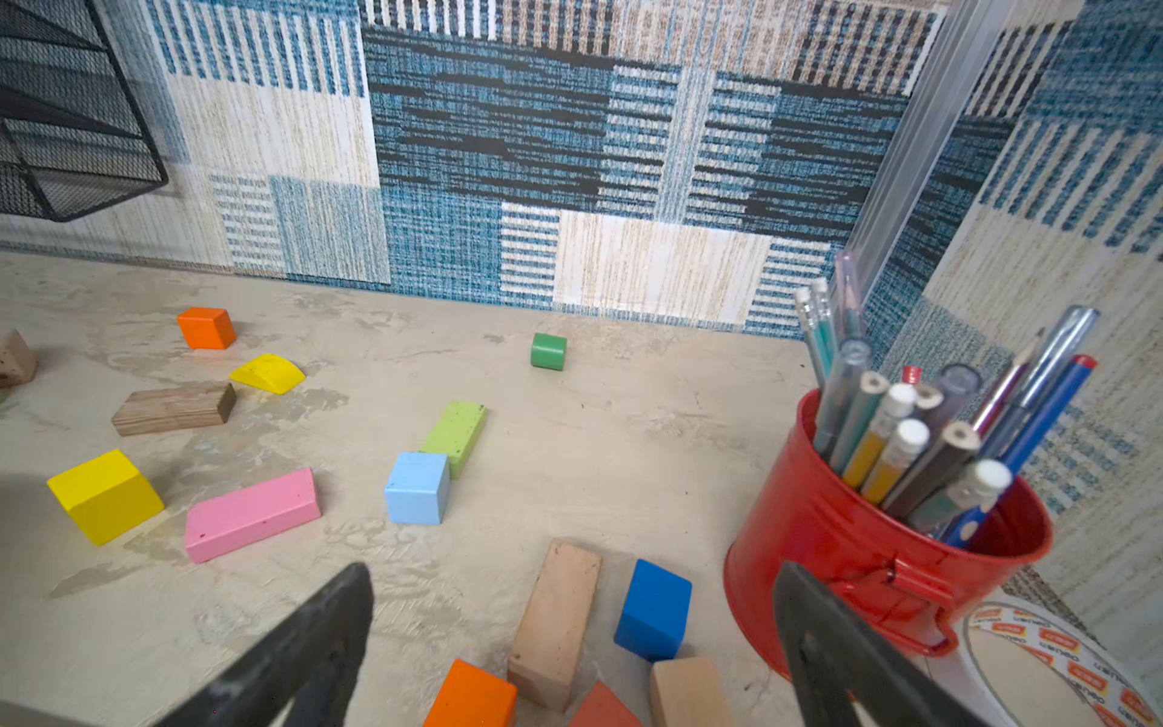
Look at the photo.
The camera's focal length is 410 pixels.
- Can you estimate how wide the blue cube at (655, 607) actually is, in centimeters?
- 3.0 centimeters
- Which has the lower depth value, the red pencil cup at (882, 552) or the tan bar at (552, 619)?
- The red pencil cup
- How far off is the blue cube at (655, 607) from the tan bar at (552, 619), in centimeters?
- 5.1 centimeters
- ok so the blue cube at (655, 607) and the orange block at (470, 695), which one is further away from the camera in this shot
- The blue cube
